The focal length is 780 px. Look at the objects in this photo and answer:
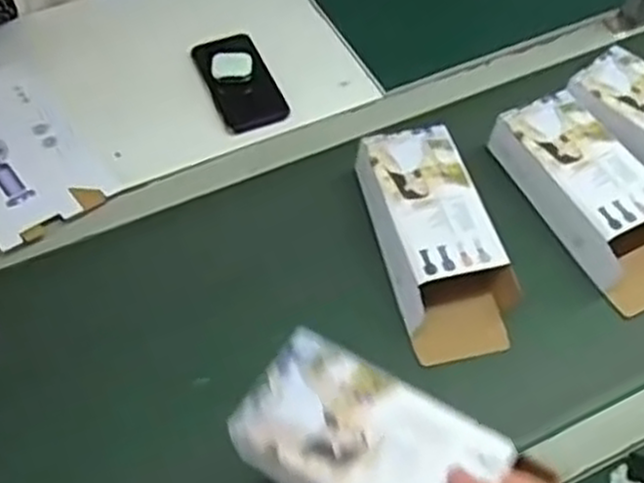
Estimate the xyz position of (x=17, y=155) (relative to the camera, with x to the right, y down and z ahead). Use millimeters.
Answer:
(-343, -97, 872)

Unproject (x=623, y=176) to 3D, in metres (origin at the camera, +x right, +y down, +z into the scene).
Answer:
(0.313, -0.068, 0.811)

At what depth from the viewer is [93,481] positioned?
736mm

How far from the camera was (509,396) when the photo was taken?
0.758 meters

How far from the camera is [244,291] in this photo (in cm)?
80.5

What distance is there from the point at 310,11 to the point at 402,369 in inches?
20.20

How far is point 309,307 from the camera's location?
2.630ft

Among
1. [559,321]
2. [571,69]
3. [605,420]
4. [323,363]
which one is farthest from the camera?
[571,69]

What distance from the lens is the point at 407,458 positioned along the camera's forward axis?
0.548 meters

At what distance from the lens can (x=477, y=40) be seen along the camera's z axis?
47.94 inches

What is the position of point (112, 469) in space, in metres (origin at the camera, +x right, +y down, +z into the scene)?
(-0.200, 0.219, 0.741)

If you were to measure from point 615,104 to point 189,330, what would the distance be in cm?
52.4

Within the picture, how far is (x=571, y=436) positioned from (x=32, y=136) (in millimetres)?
657

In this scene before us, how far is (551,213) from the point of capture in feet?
2.717

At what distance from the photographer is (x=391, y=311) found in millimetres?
787

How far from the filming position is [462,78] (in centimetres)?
94.0

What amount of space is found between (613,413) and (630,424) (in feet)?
0.059

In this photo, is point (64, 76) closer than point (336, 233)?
No

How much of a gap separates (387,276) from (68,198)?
354 millimetres

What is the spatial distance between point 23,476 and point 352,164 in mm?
455

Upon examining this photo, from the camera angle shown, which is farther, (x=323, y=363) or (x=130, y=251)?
(x=130, y=251)

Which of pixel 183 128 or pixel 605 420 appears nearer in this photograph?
pixel 605 420

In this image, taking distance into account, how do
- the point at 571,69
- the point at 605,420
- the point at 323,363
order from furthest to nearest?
1. the point at 571,69
2. the point at 605,420
3. the point at 323,363
